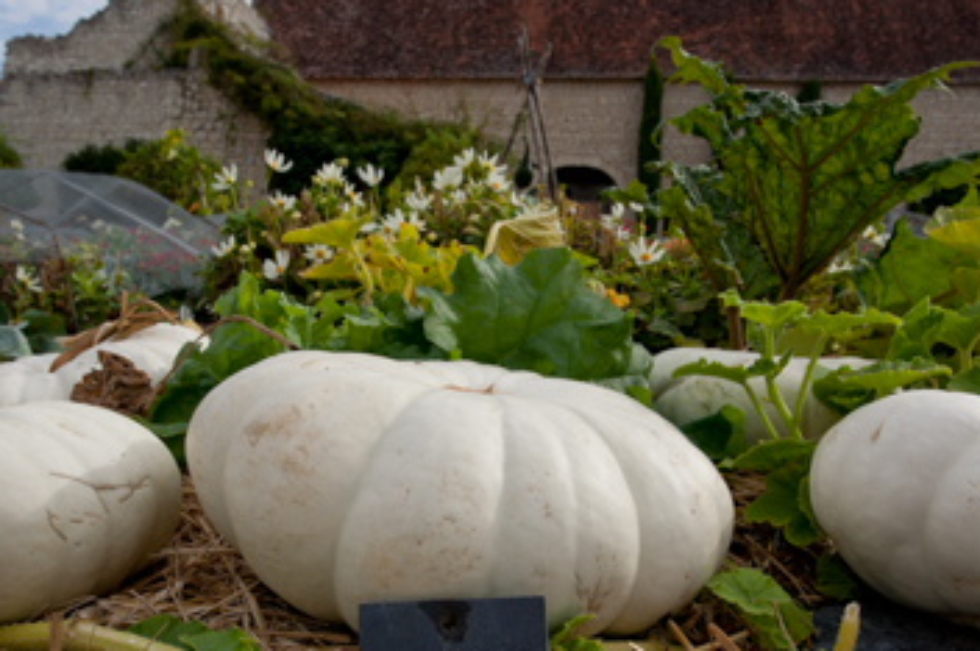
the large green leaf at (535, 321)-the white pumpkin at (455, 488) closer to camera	The white pumpkin.
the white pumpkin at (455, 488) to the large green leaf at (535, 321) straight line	29.3 cm.
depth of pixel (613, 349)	88.4 cm.
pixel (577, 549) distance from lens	65.1 cm.
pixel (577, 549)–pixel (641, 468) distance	8.0 cm.
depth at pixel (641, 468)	69.0 cm.
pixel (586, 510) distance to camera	65.2 cm.
